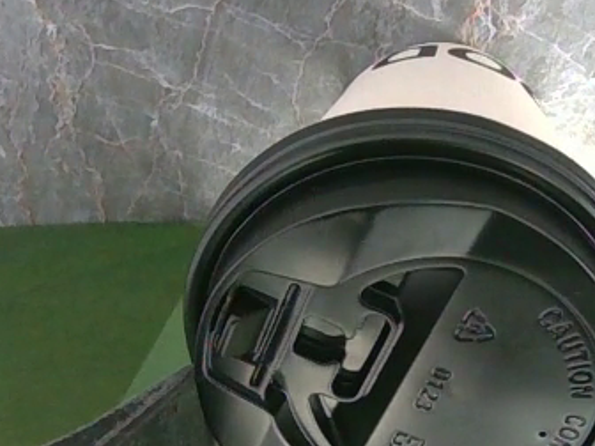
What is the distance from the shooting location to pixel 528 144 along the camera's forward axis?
4.77 inches

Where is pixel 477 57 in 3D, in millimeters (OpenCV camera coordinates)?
(48, -44, 201)

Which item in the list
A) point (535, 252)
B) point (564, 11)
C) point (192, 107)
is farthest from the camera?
point (192, 107)

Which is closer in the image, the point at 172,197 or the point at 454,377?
the point at 454,377

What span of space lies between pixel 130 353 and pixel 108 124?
8.6cm

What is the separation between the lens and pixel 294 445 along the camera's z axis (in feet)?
0.443

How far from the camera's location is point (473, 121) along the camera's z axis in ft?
0.396

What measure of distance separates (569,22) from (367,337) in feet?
0.445

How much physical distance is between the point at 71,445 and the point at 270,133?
156 millimetres

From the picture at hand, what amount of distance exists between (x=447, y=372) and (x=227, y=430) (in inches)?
1.62

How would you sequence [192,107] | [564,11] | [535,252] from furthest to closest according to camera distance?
1. [192,107]
2. [564,11]
3. [535,252]

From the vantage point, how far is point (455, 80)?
169mm

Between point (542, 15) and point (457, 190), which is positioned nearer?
point (457, 190)

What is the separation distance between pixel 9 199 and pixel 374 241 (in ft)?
0.644

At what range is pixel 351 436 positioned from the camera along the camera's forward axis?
13.3 centimetres

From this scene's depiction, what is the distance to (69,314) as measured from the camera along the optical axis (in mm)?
226

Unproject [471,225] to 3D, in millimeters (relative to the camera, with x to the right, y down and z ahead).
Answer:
(26, 0, 113)

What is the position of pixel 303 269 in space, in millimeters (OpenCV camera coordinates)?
(1, 7, 120)

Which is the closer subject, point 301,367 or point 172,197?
point 301,367

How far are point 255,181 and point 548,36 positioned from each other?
130 mm

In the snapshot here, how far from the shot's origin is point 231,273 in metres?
0.123

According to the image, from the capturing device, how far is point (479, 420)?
0.415ft

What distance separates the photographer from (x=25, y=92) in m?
0.260
